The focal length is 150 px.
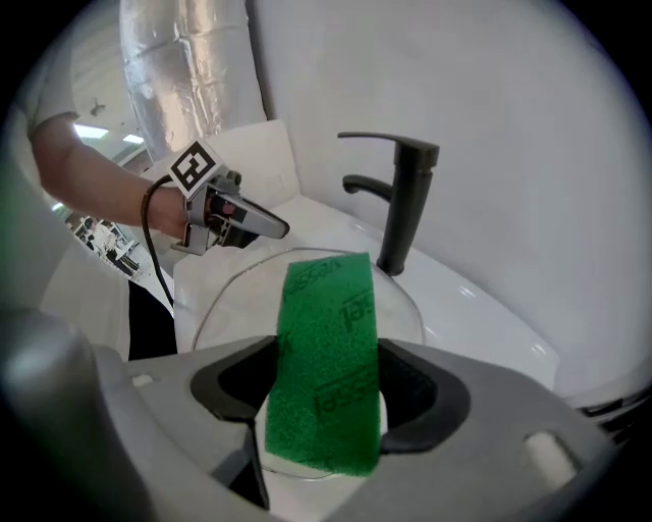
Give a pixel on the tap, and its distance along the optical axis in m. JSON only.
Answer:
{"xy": [403, 198], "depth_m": 0.144}

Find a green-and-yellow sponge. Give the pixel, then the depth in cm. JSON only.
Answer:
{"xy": [326, 356], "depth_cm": 9.6}

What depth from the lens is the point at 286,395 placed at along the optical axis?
0.084 metres

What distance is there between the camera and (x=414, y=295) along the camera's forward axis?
8.12 inches

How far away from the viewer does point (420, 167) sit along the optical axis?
115 millimetres

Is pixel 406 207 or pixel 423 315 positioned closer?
pixel 406 207

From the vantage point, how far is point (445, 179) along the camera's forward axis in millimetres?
170

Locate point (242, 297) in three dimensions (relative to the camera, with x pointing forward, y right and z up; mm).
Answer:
(237, -141, -62)

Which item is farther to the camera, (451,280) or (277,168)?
(277,168)

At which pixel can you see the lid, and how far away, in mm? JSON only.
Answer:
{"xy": [246, 296], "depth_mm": 238}

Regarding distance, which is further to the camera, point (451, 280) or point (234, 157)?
point (234, 157)

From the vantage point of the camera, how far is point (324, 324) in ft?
0.344

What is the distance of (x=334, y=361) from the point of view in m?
0.094

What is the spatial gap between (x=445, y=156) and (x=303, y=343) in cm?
27.2

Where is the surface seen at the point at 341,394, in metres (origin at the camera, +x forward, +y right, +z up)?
(0.081, 0.010, -0.087)

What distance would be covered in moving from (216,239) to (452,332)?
36.8cm

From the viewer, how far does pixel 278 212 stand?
1.351ft

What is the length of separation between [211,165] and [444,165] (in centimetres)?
30.6

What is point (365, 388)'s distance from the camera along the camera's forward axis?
8.2 centimetres

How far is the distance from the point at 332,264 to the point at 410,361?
85 mm
